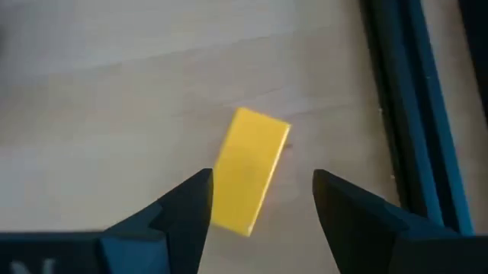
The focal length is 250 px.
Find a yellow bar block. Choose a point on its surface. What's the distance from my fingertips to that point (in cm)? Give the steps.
Where the fingertips would meet: pixel (266, 177), depth ≈ 10.9 cm
Yellow bar block: pixel (249, 169), depth ≈ 12.6 cm
Forward = object depth - fingertip depth = 12.6 - 10.9 = 1.7 cm
Right of the fingertips ≈ -0.7 cm
Down from the fingertips ≈ -0.1 cm
Distance = √(forward² + right² + down²) = √(1.7² + (-0.7)² + (-0.1)²) = 1.8 cm
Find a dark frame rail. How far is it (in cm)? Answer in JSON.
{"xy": [408, 114], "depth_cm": 12.7}
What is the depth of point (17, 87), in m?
0.154
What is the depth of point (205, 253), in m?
0.136
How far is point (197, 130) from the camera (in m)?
0.144
